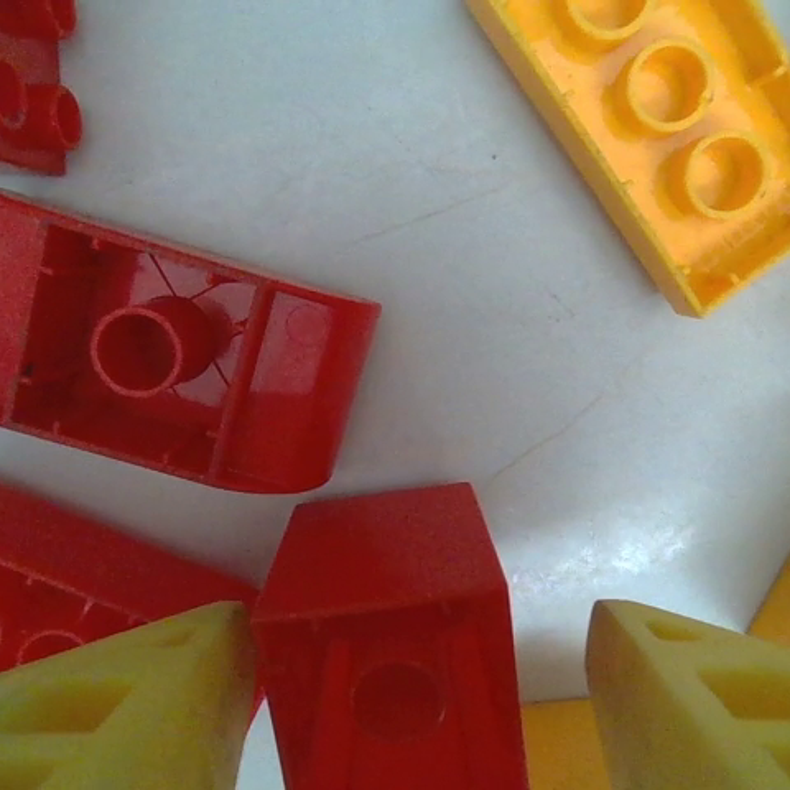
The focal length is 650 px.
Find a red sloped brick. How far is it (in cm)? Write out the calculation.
Location: (392, 634)
Opposite edges: (259, 659), (511, 634)
Span in pixels = sqrt((511 - 259)^2 + (659 - 634)^2) = 253 px
Actual span: about 3.1 cm
Depth = focal length * actual span / span in pixels = 650 * 3.1 / 253 = 8.0 cm
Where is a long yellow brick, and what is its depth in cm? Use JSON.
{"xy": [672, 148], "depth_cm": 10.0}
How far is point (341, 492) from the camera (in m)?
0.119
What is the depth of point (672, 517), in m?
0.122
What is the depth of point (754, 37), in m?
0.093
